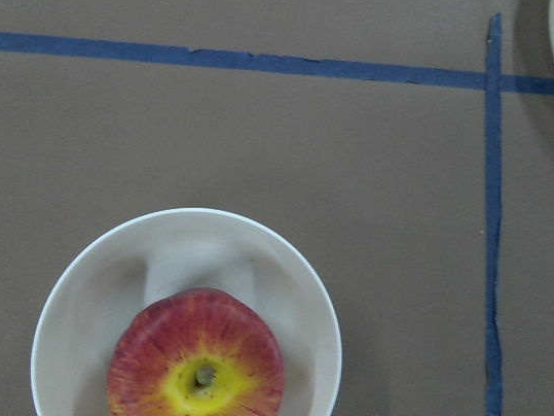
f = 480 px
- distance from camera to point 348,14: 10.3 inches
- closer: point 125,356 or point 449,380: Point 125,356
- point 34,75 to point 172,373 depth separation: 1.9 inches
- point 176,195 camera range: 9.3 inches
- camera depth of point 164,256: 8.5 inches
